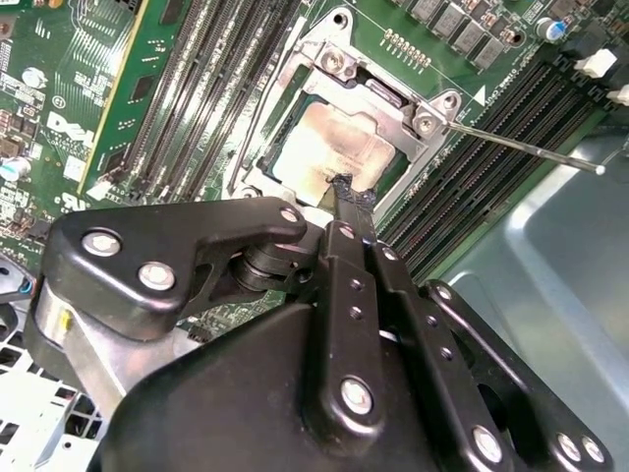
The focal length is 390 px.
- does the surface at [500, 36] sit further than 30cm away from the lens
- no
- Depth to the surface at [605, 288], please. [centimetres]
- Its depth is about 14.0cm.
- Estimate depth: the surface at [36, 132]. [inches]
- The depth is 6.6in.
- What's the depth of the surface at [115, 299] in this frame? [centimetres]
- 6.6cm from the camera.
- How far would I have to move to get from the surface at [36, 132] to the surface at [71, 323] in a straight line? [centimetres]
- ~13.8cm
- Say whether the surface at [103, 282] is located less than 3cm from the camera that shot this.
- no
